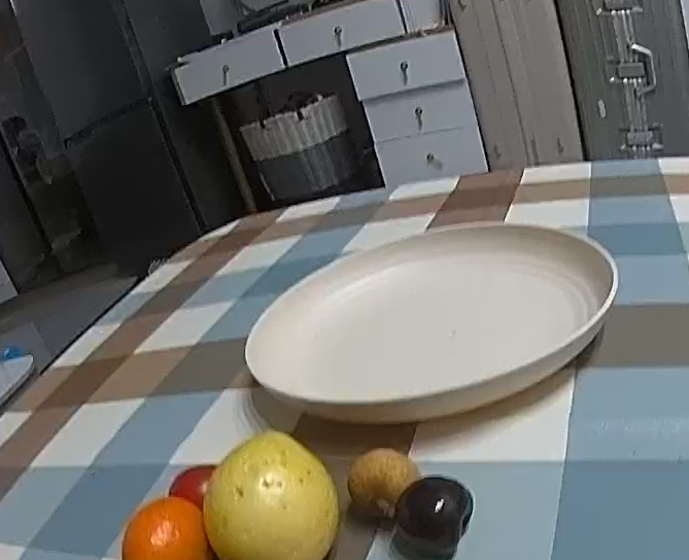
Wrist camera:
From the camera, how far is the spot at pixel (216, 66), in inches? 81.7
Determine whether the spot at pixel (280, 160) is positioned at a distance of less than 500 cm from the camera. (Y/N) Y.
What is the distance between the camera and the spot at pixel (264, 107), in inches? 100.2
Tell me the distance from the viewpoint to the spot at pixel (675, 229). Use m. 0.402
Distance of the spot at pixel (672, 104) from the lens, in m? 1.636
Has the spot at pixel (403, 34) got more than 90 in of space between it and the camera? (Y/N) N.
